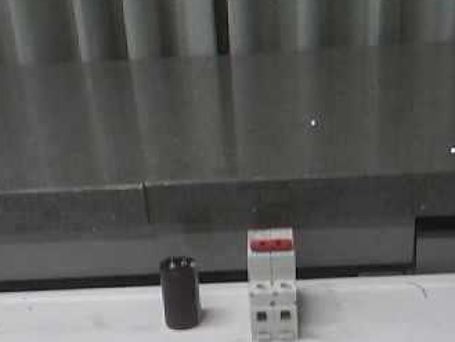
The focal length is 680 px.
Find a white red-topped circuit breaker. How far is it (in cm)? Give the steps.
Pixel: (271, 285)
Endpoints: (270, 229), (275, 340)
Span in pixels = sqrt((275 - 270)**2 + (340 - 229)**2) = 111 px
Actual span ~ 8.4 cm
Distance from the camera = focal length * actual span / span in pixels = 680 * 8.4 / 111 = 51.5 cm
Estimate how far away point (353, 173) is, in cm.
56.1
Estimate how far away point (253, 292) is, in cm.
49.7
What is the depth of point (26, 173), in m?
0.612
